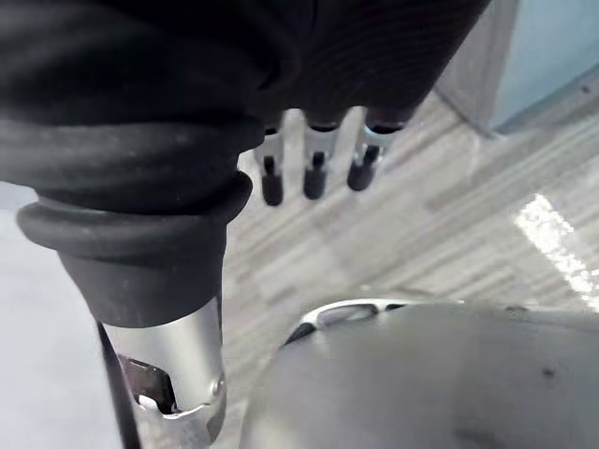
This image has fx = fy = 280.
Quick one: depth of the point at 481,95?
=> Measured from the camera, the point at 481,95 is 45.6 centimetres away.
Check whether the point at 81,55 lies at a greater depth than the point at 253,249. (yes/no)
=> no
Along the viewing direction, how far away is the point at 564,363?
=> The distance from the camera to the point at 564,363 is 13.0 centimetres.
